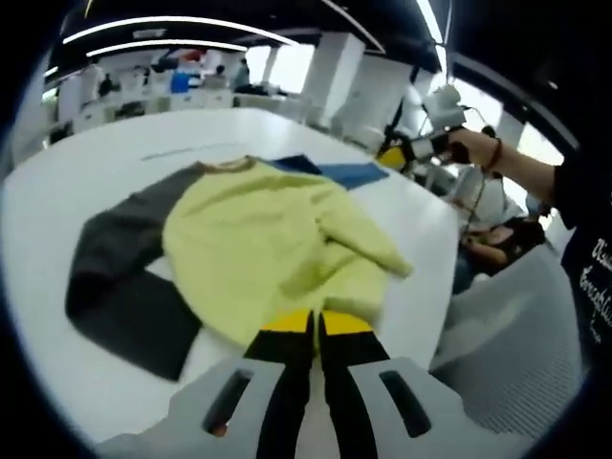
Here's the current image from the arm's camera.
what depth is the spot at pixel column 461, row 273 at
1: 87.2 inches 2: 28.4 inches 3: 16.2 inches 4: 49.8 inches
2: 28.4 inches
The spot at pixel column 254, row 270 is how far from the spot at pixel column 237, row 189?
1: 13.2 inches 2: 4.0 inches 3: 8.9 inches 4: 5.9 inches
4: 5.9 inches
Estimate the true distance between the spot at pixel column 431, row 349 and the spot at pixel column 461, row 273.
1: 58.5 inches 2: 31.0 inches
2: 31.0 inches
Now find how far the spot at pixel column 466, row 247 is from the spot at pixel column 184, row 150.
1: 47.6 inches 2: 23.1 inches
1: 47.6 inches
